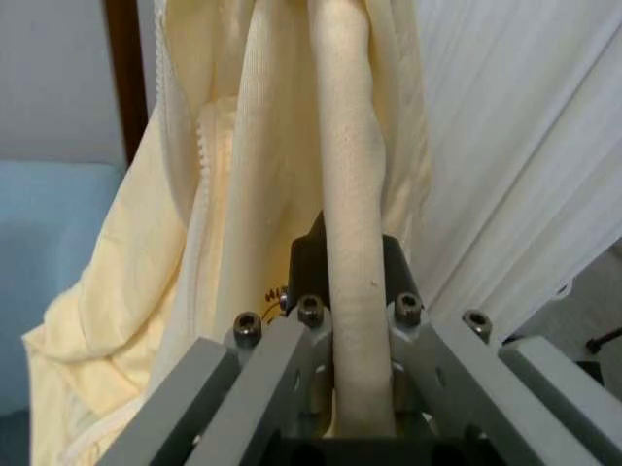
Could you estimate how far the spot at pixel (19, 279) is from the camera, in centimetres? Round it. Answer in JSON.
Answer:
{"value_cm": 51}
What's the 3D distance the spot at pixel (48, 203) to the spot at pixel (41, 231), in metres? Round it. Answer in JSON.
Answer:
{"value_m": 0.04}
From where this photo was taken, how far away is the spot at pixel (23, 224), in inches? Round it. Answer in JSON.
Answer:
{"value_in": 20}
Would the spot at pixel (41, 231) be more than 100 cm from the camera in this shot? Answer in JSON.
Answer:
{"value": false}
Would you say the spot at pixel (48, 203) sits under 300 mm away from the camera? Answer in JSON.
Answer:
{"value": false}
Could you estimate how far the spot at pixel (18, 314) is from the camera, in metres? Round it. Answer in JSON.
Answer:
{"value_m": 0.53}
